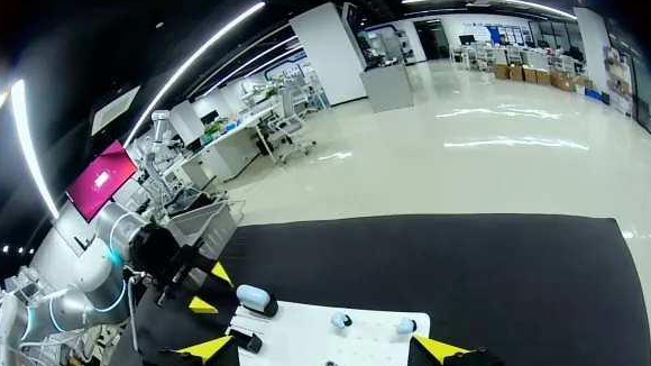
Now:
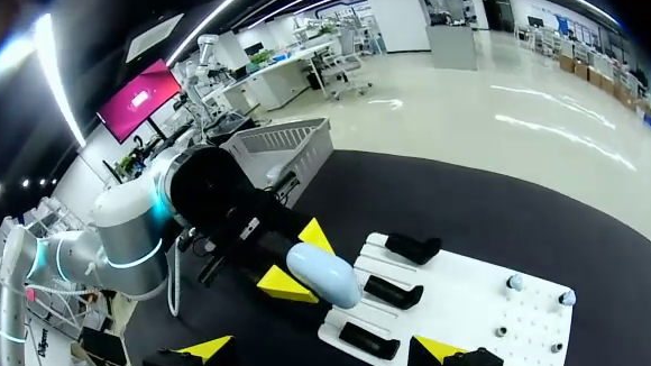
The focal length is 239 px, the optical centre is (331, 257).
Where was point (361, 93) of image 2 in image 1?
[306, 153]
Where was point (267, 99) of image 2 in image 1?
[222, 170]
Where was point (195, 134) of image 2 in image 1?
[156, 210]
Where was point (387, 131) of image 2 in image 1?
[330, 188]
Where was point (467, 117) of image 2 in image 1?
[405, 155]
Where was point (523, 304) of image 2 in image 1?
[361, 339]
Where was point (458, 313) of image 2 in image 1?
[296, 353]
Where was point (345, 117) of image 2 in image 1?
[292, 180]
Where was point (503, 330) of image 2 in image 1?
[332, 365]
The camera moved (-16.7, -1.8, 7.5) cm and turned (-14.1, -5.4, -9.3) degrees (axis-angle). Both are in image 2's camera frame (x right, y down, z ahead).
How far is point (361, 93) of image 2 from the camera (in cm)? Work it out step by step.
In image 1: (306, 153)
Lens distortion: too large to triangulate
Estimated depth ≈ 255.7 cm
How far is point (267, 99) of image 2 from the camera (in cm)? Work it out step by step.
In image 1: (222, 170)
Lens distortion: too large to triangulate
Estimated depth ≈ 311.2 cm
